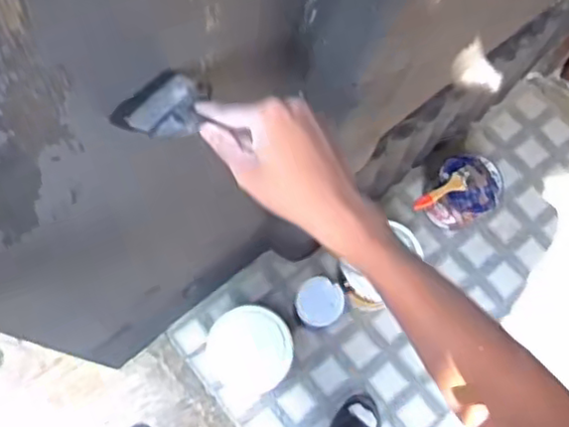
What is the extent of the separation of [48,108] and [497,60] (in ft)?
3.76

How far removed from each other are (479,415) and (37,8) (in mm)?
410

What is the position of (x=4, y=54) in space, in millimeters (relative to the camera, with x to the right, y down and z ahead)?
(-181, -103, 416)

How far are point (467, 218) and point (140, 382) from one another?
89.4cm

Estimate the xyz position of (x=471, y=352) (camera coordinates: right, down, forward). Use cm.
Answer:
(13.1, 9.8, 47.2)

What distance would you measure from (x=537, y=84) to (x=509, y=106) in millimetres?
199

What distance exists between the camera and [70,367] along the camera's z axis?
1.59 metres

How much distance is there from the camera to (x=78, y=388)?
5.266 ft

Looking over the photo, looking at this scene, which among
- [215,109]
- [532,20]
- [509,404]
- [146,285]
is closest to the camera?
[509,404]

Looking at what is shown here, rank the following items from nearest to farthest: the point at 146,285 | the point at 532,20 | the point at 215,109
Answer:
1. the point at 215,109
2. the point at 146,285
3. the point at 532,20

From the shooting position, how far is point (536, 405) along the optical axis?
1.535 feet

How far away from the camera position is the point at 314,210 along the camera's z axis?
0.47m

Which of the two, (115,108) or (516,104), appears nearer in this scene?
(115,108)

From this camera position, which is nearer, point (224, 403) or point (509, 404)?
point (509, 404)

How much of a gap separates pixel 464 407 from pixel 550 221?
1472 millimetres

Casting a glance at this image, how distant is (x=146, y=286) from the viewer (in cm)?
120.8

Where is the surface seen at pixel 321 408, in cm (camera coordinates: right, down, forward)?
(9.0, 47.9, 162.3)

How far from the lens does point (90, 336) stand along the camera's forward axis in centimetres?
114.8

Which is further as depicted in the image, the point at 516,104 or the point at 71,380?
the point at 516,104

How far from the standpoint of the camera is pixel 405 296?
1.562 feet

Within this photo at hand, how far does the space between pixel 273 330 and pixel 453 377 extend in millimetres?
992

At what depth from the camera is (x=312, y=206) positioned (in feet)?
1.55

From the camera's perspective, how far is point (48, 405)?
5.245 feet
